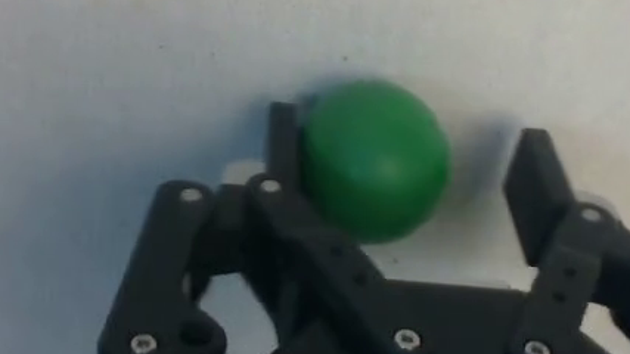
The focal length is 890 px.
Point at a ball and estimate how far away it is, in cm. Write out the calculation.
Position in the image: (375, 160)
Edge pixels: (369, 78), (381, 243)
Size in the image = √((381 - 369)² + (243 - 78)²) = 165 px
Real size ≈ 4.2 cm
Distance from the camera = focal length × real size / size in the image = 890 × 4.2 / 165 = 22.7 cm
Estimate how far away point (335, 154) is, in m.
0.214
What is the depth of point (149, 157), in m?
0.264
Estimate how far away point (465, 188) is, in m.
0.273
